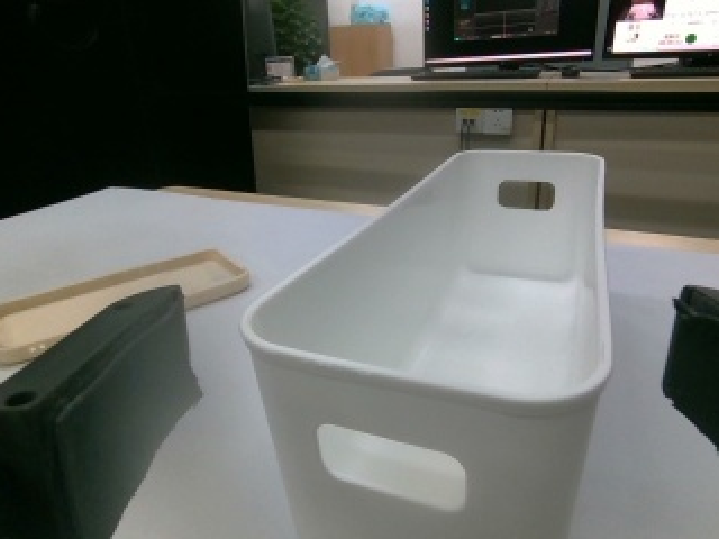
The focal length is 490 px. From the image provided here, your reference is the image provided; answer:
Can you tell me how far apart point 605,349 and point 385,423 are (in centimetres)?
5.6

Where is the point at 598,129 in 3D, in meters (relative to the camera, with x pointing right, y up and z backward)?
(0.692, 0.406, -1.373)

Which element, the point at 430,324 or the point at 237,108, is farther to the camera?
the point at 237,108

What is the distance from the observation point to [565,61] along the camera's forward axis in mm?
1612

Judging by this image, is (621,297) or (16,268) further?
(16,268)

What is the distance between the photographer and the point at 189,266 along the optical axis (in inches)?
16.89

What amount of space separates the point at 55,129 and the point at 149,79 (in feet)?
1.01

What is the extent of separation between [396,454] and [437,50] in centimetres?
185.3

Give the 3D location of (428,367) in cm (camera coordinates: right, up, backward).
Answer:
(3.9, -5.5, -27.2)

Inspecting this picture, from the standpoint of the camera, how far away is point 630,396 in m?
0.24

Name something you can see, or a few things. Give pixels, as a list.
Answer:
- bin (434,450)
- case (106,299)

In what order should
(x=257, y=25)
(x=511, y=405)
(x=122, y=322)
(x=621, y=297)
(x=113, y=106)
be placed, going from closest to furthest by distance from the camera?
(x=122, y=322), (x=511, y=405), (x=621, y=297), (x=113, y=106), (x=257, y=25)

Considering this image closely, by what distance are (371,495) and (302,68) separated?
227.5cm

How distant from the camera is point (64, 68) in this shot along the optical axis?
57.91 inches

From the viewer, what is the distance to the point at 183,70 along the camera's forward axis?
4.840 feet

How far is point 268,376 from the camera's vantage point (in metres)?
0.13

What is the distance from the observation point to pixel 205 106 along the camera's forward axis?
1491mm

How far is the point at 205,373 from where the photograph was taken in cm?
28.3
